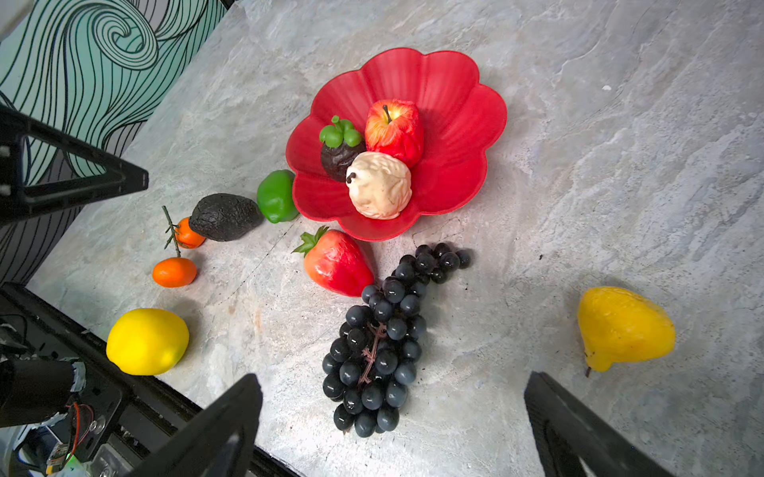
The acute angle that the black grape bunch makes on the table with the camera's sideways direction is 60°.
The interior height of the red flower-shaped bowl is 0.047m.
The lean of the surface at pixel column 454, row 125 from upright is 50°.
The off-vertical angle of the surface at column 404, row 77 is 43°.
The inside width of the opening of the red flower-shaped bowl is 0.233m.
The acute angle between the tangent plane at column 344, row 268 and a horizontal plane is 42°.
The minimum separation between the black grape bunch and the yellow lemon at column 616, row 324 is 0.091m.
